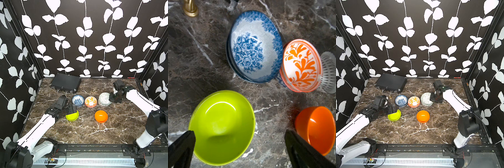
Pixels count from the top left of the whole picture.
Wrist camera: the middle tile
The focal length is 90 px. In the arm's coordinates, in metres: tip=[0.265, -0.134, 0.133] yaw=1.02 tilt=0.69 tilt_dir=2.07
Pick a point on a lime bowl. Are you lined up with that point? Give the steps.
Lime bowl: at (222, 123)
Spot straight below the gripper: (220, 113)
Offset right in the picture ≈ 0.006 m
Offset up in the picture ≈ -0.020 m
Picture right, in the arm's axes = (cos(yaw), sin(yaw)) = (cos(1.02), sin(1.02)) = (0.523, 0.852)
Picture up, in the arm's axes = (-sin(yaw), cos(yaw)) = (-0.852, 0.523)
Move = offset right * picture right + offset up * picture up = 0.006 * (0.523, 0.852) + (-0.020) * (-0.852, 0.523) = (0.020, -0.005) m
Target = tip + move = (0.265, -0.134) + (0.020, -0.005) = (0.285, -0.139) m
Length of the move = sqrt(0.020^2 + (-0.005)^2) = 0.021 m
Lined up (within 0.02 m)? 0.021 >= 0.02, so no
